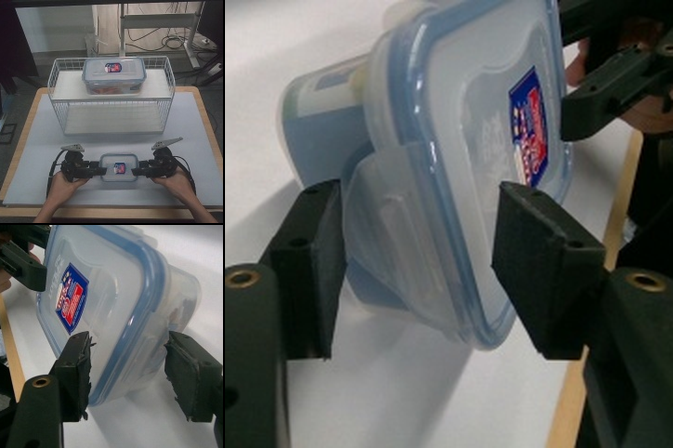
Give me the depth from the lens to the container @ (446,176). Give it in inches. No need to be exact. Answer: 4 inches
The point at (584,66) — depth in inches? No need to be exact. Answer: 9 inches
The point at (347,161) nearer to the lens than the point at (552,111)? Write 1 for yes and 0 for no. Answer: 1
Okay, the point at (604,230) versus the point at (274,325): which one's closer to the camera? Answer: the point at (274,325)
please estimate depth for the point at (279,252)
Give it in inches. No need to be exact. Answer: 3 inches
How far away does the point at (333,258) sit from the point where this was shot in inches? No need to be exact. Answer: 4 inches
